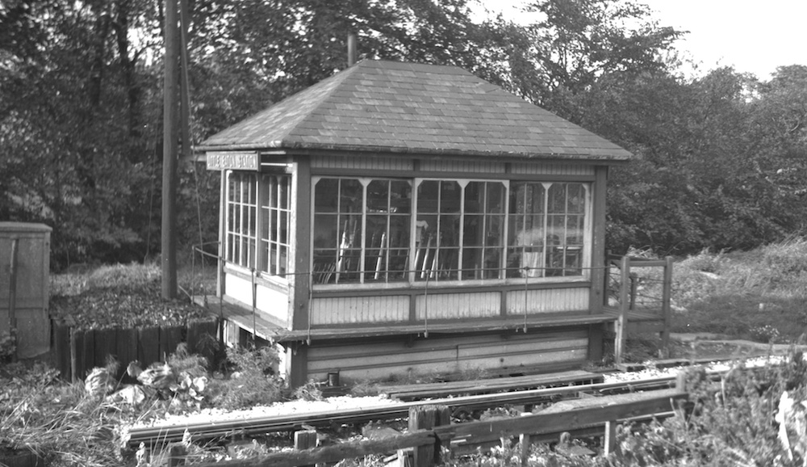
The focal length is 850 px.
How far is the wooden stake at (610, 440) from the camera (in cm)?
638.7
